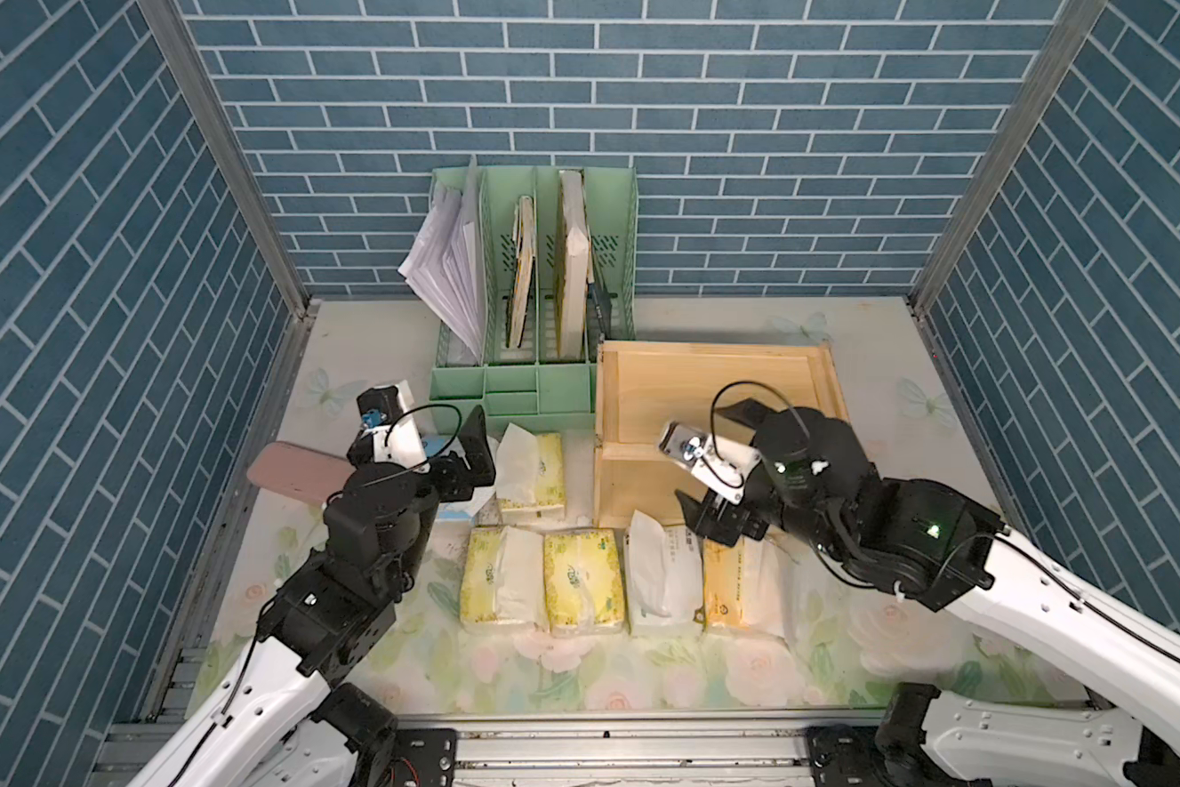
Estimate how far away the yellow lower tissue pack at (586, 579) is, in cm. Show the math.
Edges: (546, 579), (625, 579)
Physical size ≈ 10.3 cm
Size in the image = 625 - 546 = 79 px
Focal length ≈ 650 px
Depth = focal length · physical size / size in the image = 650 · 10.3 / 79 = 84.7 cm
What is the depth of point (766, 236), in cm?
116.3
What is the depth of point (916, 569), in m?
0.458
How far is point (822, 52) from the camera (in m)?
0.916
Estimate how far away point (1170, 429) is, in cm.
75.0
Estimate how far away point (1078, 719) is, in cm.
53.9
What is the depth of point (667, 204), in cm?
111.5
